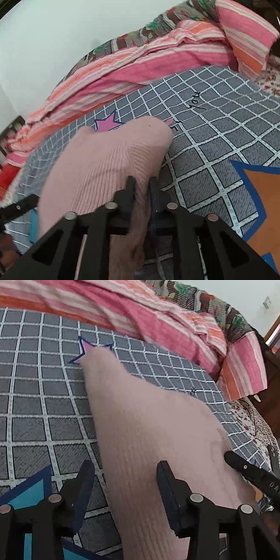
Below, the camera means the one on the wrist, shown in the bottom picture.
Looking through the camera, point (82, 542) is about 11.4 cm away.
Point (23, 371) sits 20.9 cm from the camera.
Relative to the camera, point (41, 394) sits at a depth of 20.0 cm.
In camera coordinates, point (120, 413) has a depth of 17.6 cm.
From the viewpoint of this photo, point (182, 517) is 7.1 cm away.
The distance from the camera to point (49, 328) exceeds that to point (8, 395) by 11.5 cm.
